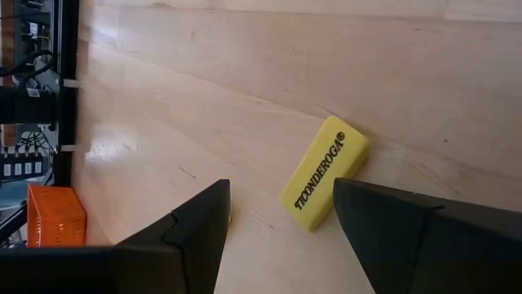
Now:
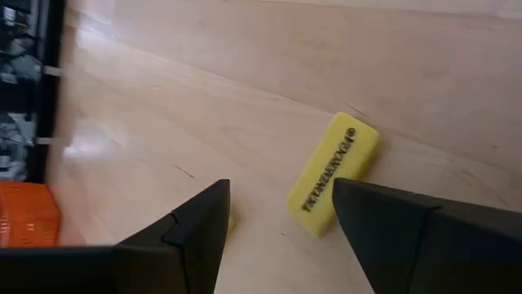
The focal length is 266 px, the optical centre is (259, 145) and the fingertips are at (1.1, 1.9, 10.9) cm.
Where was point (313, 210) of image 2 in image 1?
[304, 208]
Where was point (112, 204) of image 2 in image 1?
[128, 205]
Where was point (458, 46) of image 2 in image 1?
[415, 49]
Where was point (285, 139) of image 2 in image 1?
[273, 141]
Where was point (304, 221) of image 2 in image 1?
[297, 218]
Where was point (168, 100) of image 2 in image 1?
[171, 107]
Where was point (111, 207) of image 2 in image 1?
[128, 208]
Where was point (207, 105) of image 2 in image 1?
[204, 111]
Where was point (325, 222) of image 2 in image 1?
[315, 219]
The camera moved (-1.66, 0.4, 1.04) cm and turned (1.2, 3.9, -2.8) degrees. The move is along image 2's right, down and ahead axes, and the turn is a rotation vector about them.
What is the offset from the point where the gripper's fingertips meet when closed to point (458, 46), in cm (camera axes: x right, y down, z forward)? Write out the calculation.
In image 1: (415, 49)
Lens distortion: small
Corrected for the turn = (415, 49) rotated by (-1.2, -3.9, 2.8) degrees = (395, 66)
Shift in x = 395 - 458 = -63 px
Pixels from centre = 395 - 259 = 136 px
Depth = (focal length * move right - pixels from centre * move ahead) / shift = (266 * (-1.66) - 136 * 1.04) / (-63) = (-441.56 - 141.44) / (-63) = -583 / (-63) = 9.3 cm
Right of the camera = (x - centre x) * depth / focal length = (458 - 259) * 9.3 / 266 = 7.0 cm
Down from the camera = (y - centre y) * depth / focal length = (46 - 145) * 9.3 / 266 = -3.5 cm
From the fingertips = (right, down, depth) - fingertips = (7.0, -3.5, 9.3) - (1.1, 1.9, 10.9) = (5.9, -5.4, -1.6) cm
Between the fingers? no
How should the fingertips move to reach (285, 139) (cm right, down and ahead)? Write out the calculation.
In image 1: (273, 141)
Lens distortion: small
Corrected for the turn = (273, 141) rotated by (-1.2, -3.9, 2.8) degrees = (255, 147)
Shift in x = 255 - 285 = -30 px
Pixels from centre = 255 - 259 = -4 px
Depth = (focal length * move right - pixels from centre * move ahead) / shift = (266 * (-1.66) - (-4) * 1.04) / (-30) = (-441.56 - (-4.16)) / (-30) = -437.4 / (-30) = 14.6 cm
Right of the camera = (x - centre x) * depth / focal length = (285 - 259) * 14.6 / 266 = 1.4 cm
Down from the camera = (y - centre y) * depth / focal length = (139 - 145) * 14.6 / 266 = -0.3 cm
From the fingertips = (right, down, depth) - fingertips = (1.4, -0.3, 14.6) - (1.1, 1.9, 10.9) = (0.3, -2.2, 3.7) cm
Between the fingers? no
